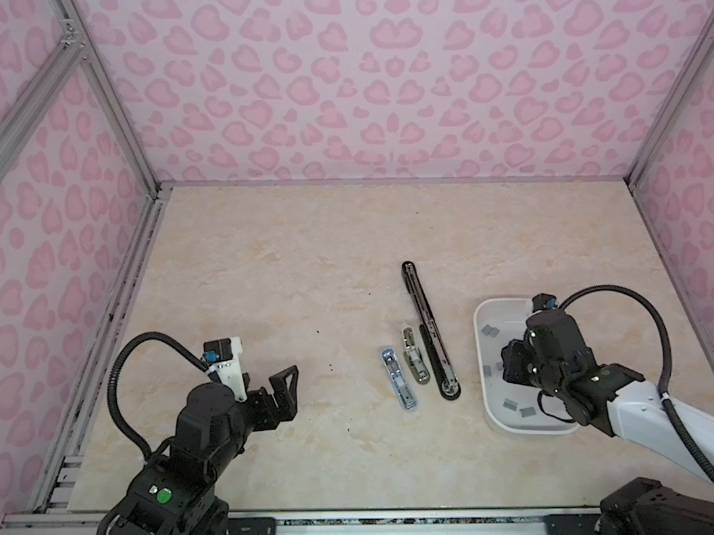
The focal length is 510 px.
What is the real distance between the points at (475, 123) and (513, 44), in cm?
19.4
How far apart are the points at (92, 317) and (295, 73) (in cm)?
65.2
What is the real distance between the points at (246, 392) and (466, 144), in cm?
75.4
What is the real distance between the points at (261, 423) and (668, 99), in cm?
103.5
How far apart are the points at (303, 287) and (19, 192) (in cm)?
52.5
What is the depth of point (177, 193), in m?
1.228
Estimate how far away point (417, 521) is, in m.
0.781
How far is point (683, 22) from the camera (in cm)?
96.1
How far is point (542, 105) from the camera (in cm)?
111.2
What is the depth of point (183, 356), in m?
0.673
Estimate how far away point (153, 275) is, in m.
1.072
